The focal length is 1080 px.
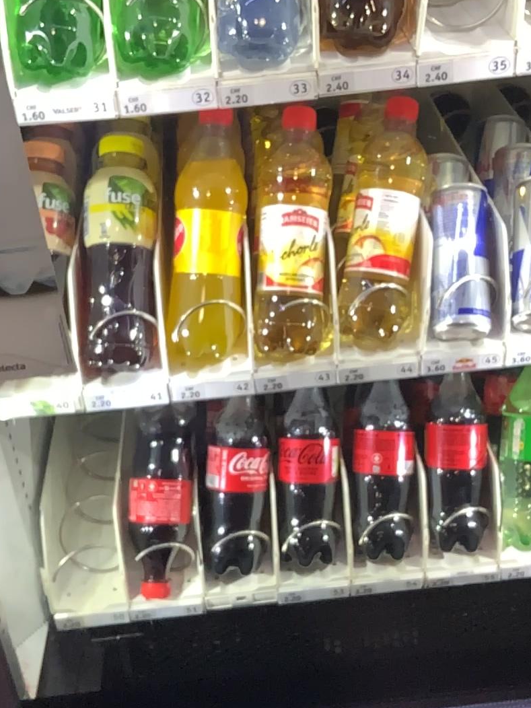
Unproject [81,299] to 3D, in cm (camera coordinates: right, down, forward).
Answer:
(-17, -5, 102)

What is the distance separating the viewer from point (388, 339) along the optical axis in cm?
103

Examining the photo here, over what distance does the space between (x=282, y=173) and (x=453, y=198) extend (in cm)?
17

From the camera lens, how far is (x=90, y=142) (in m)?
1.09

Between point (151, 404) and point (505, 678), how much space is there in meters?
0.43

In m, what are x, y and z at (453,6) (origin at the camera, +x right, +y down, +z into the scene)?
(0.17, -0.31, 0.95)

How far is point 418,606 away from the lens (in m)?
1.19

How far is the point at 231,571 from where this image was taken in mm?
1190

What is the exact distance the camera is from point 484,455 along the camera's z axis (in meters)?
1.13

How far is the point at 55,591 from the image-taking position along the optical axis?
1169mm

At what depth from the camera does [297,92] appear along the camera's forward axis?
0.87 metres

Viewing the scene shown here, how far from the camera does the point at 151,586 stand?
113 cm

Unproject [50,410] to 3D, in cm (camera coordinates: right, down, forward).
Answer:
(-21, 6, 106)

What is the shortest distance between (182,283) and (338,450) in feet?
0.93

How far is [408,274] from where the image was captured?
1.02m
